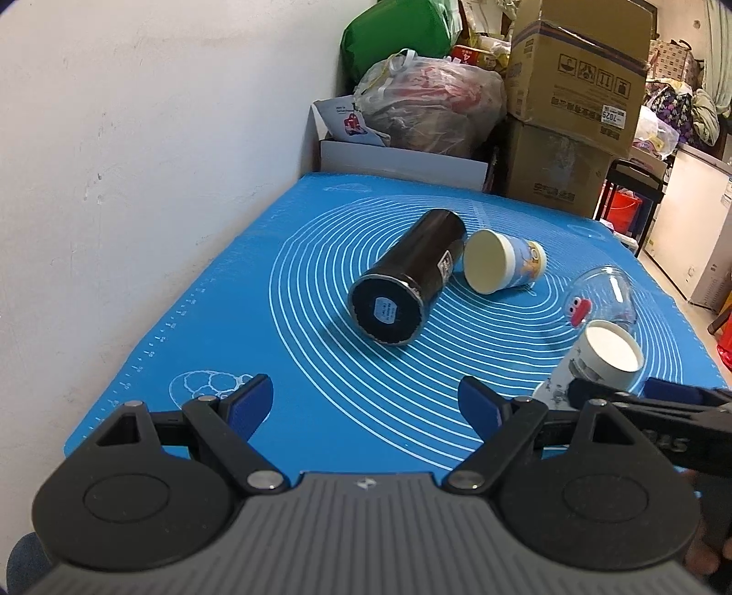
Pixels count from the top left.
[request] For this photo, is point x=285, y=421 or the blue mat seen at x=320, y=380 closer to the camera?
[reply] Point x=285, y=421.
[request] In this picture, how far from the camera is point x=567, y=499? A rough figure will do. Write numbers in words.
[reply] Five centimetres.
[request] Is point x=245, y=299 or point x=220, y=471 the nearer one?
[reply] Point x=220, y=471.
